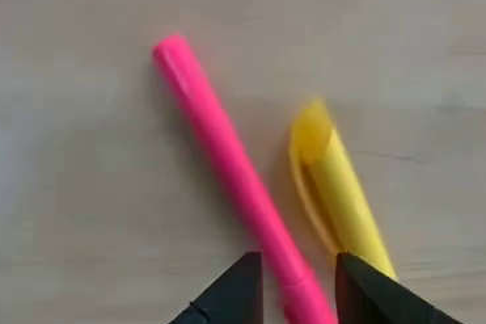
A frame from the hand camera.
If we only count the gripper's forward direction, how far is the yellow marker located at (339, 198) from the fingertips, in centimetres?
2.1 centimetres
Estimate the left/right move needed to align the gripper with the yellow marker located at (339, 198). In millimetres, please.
Right: 12 millimetres
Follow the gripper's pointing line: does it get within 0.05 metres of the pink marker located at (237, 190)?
Yes
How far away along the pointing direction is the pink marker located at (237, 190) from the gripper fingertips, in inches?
0.8 inches
